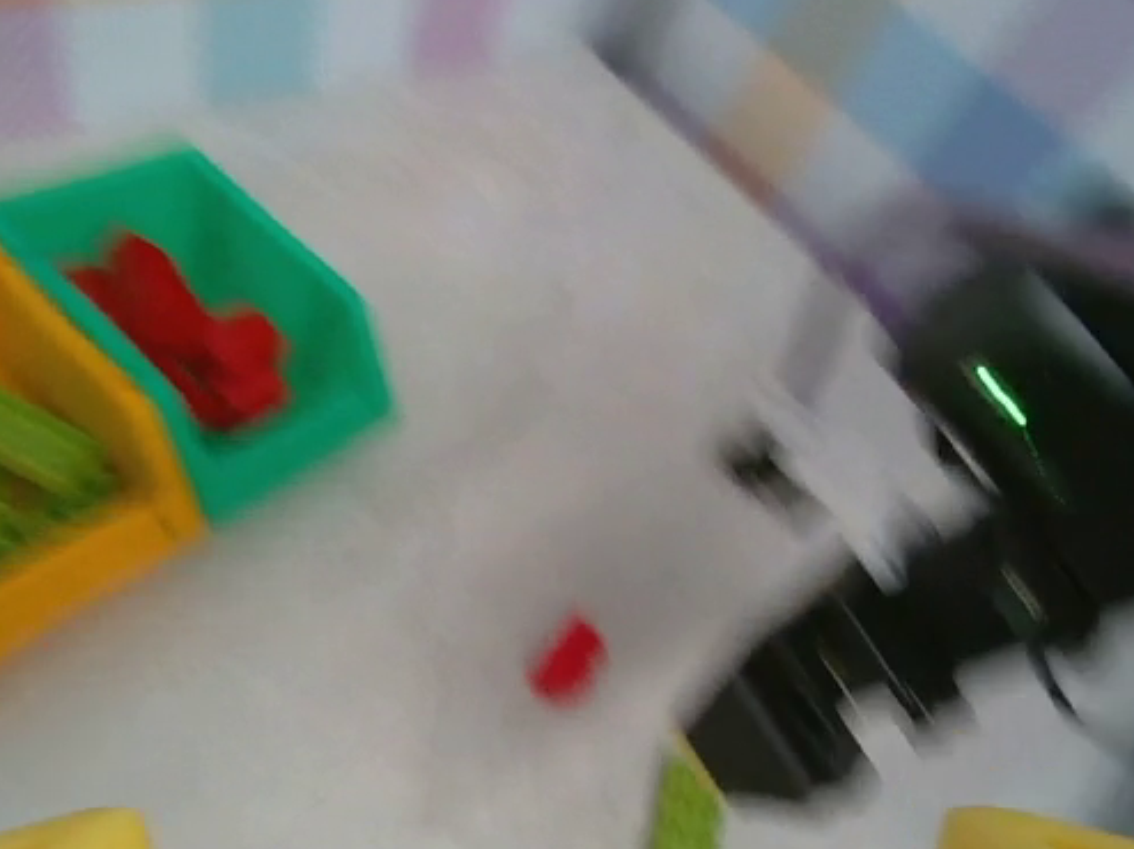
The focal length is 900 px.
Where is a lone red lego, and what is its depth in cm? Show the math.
Location: (563, 659)
Edge pixels: (544, 701), (592, 625)
Size in the image = sqrt((592 - 544)**2 + (701 - 625)**2) = 90 px
Real size ~ 4.4 cm
Depth = focal length * real size / size in the image = 900 * 4.4 / 90 = 44.0 cm
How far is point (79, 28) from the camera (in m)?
0.53
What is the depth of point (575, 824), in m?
0.42
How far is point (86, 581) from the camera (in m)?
0.38
